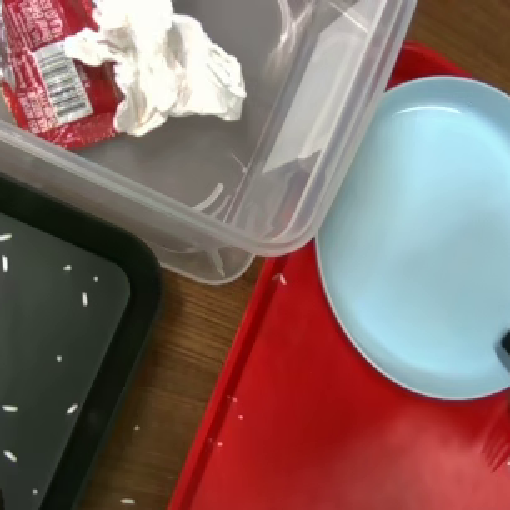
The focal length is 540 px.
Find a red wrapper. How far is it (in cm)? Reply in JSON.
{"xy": [60, 97], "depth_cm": 24.3}
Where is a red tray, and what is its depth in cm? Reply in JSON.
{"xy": [345, 497], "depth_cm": 30.6}
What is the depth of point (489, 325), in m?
0.34
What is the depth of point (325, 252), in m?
0.30
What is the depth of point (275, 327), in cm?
29.2
